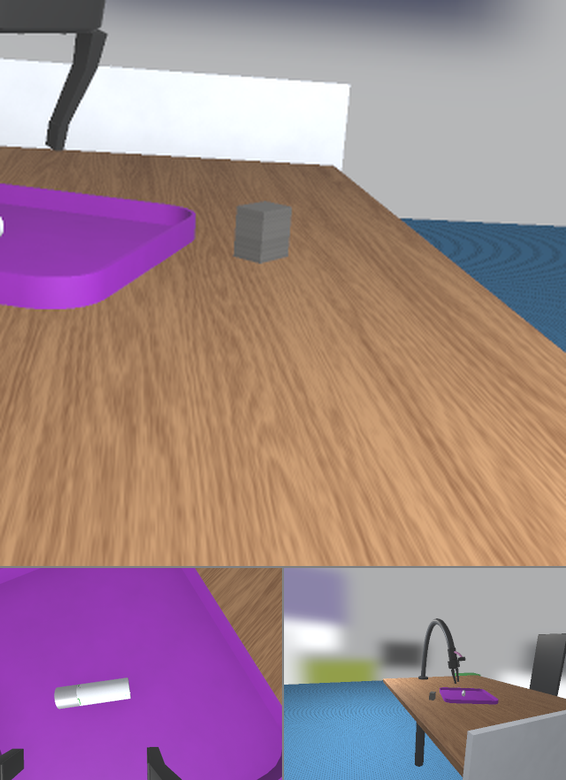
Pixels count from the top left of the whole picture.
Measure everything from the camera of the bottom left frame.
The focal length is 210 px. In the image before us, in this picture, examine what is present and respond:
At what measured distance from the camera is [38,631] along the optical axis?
0.229 m

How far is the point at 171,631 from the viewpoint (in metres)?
0.233

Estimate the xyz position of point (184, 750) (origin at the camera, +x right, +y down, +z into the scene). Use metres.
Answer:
(0.043, 0.076, 0.209)

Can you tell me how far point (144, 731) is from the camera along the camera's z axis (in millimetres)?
212

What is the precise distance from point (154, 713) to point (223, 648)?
0.105 meters

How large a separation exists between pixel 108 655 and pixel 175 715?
94 mm

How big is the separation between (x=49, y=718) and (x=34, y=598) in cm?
13.6

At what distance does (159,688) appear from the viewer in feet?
0.721

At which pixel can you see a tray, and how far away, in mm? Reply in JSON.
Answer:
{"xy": [113, 635], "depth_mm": 230}

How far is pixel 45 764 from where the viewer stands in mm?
204

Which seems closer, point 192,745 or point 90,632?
point 192,745

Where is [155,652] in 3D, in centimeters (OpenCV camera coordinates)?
(1.6, -2.3, 22.7)

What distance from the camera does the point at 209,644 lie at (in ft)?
0.756

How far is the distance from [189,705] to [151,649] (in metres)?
0.072

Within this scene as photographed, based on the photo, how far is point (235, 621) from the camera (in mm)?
240

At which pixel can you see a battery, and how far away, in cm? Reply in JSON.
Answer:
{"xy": [92, 693], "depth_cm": 19.7}

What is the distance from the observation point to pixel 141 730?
0.212m
